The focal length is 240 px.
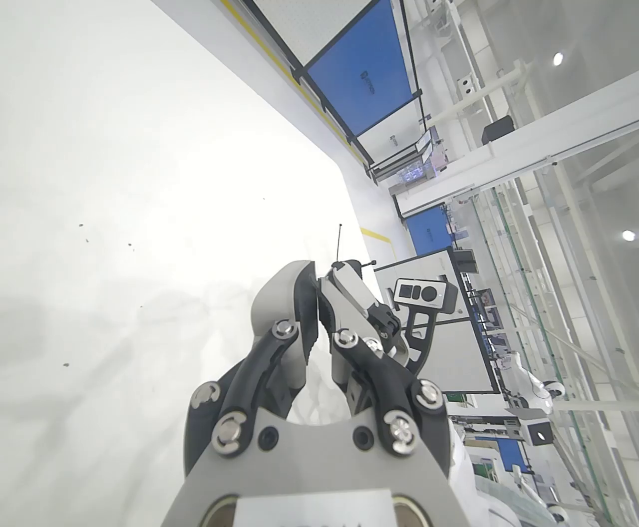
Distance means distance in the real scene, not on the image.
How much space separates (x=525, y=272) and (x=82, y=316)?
197.14 inches

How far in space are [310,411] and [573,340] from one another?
16.700ft

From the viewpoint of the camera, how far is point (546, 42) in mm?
2549

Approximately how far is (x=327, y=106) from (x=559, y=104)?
2.904 m

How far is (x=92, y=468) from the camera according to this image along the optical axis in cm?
12.7

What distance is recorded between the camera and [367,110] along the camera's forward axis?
2.577 metres

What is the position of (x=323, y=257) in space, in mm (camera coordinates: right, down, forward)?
(13, -43, 445)

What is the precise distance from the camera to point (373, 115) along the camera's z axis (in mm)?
2664

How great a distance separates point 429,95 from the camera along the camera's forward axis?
133.51 inches

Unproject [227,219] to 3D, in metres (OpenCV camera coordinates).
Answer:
(-0.107, -0.071, 0.268)

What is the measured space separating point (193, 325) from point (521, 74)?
4.804 metres

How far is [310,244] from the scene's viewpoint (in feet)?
1.370

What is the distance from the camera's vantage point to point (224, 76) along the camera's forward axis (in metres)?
0.334

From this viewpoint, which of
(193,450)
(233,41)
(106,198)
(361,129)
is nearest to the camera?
(193,450)

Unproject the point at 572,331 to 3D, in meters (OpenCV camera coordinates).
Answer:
(3.944, 0.803, 3.365)

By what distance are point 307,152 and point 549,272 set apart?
470.7 centimetres

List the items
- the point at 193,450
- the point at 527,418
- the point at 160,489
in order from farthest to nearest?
1. the point at 527,418
2. the point at 160,489
3. the point at 193,450

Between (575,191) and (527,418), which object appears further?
(575,191)

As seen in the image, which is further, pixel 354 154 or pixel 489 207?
pixel 489 207

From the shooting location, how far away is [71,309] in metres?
0.140

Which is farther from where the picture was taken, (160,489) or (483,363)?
(483,363)

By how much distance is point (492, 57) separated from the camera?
312.7cm

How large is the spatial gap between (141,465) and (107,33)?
369 millimetres
